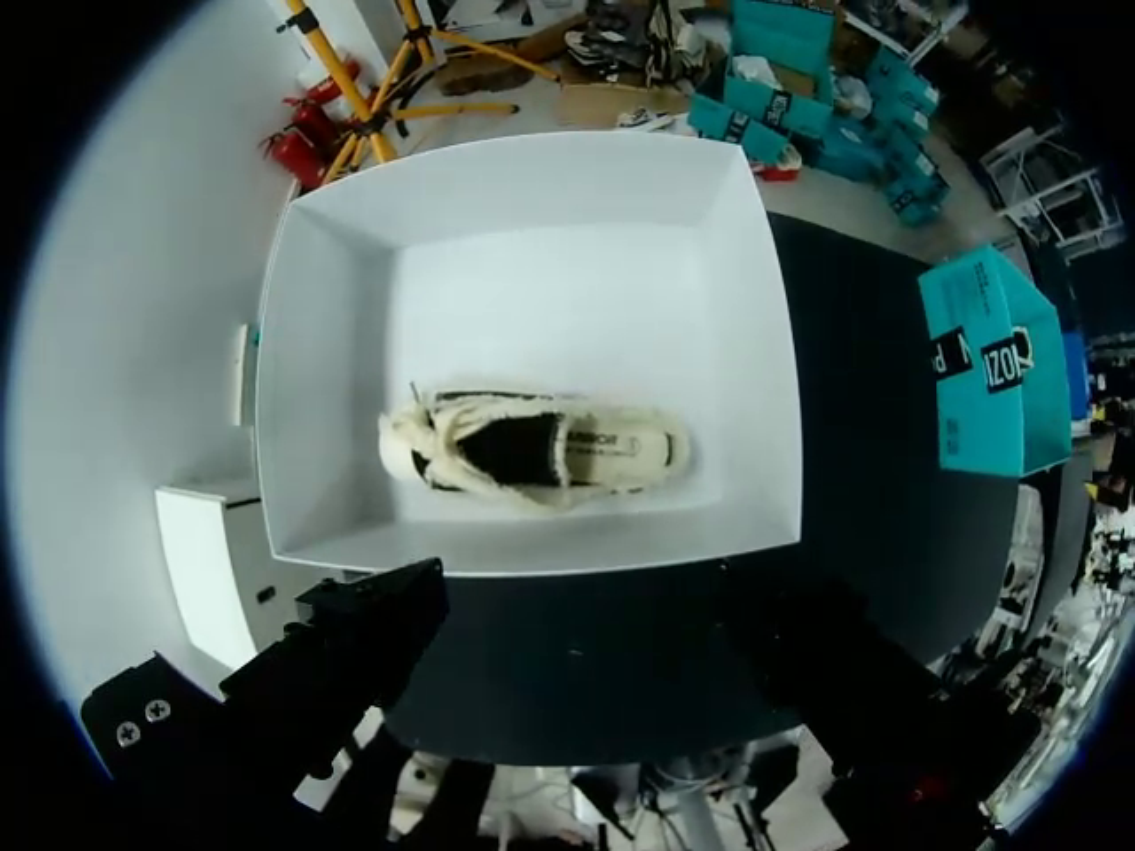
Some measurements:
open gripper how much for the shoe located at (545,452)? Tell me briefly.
The real width of the shoe located at (545,452) is roughly 8.1 cm.

